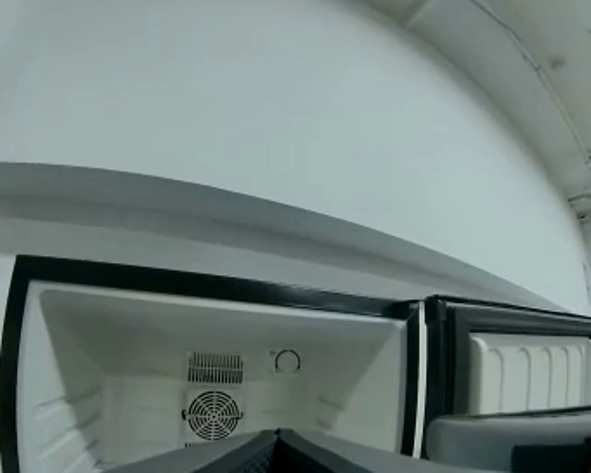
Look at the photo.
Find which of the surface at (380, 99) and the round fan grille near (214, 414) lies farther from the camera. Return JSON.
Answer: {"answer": "surface at (380, 99)"}
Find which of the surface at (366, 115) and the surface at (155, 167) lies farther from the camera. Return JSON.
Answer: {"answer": "surface at (366, 115)"}
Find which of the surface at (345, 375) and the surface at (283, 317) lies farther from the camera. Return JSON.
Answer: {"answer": "surface at (345, 375)"}
